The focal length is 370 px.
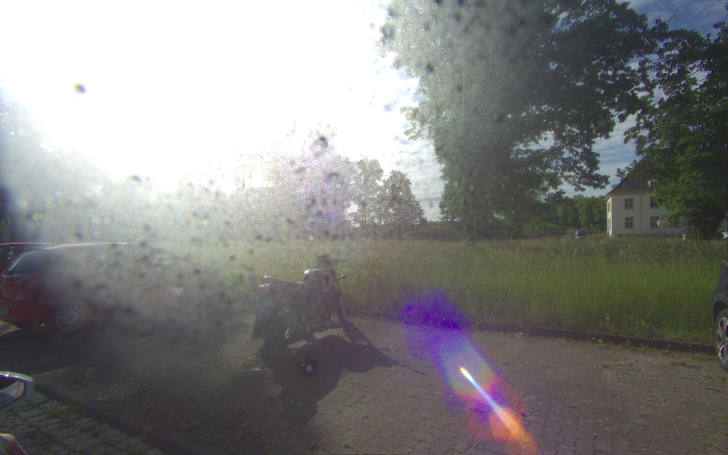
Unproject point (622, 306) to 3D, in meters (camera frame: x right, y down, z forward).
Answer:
(3.96, 1.07, 5.71)

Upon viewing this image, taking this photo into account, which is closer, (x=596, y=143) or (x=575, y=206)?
(x=596, y=143)

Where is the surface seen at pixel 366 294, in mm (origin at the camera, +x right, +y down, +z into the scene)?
(47, 1173, 7586)

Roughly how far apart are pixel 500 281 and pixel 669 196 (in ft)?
132

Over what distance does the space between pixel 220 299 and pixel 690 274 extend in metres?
9.55

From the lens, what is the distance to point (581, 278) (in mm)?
6674

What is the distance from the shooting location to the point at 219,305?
27.8ft

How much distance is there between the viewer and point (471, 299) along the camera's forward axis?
6580mm

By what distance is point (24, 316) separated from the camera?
572 cm

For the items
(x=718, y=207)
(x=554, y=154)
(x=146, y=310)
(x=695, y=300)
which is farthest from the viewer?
(x=718, y=207)

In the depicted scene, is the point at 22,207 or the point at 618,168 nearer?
the point at 618,168

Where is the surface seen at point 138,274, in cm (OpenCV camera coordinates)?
(-428, 73, 705)

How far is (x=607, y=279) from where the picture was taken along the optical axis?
257 inches

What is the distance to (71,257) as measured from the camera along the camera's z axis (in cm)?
622

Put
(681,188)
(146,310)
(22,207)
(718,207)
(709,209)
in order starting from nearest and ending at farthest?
1. (146,310)
2. (718,207)
3. (709,209)
4. (681,188)
5. (22,207)

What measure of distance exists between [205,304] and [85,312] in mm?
2305

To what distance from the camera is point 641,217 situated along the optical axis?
252 feet

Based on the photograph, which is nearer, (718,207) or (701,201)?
(718,207)

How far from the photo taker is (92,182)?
64.2 metres

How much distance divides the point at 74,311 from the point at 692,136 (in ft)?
158

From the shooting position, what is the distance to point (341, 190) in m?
56.1

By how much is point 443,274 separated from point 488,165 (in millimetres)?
13265

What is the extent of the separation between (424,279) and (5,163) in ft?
191
